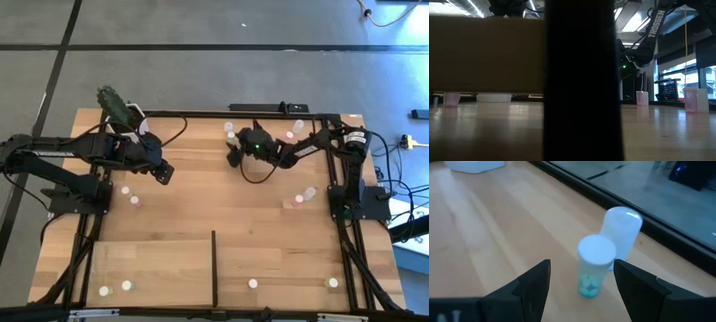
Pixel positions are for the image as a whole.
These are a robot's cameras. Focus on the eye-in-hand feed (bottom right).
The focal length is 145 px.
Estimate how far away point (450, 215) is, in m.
0.22
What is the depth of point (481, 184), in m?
0.28
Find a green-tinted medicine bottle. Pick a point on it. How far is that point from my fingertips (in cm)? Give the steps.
Where the fingertips would meet: pixel (585, 264), depth ≈ 10.9 cm
Green-tinted medicine bottle: pixel (591, 270), depth ≈ 10.2 cm
Ahead = object depth - fingertip depth = 10.2 - 10.9 = -0.7 cm
Right of the fingertips ≈ 0.3 cm
Down from the fingertips ≈ 0.3 cm
Distance = √(ahead² + right² + down²) = √((-0.7)² + 0.3² + 0.3²) = 0.8 cm
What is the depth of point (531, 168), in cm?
33.9
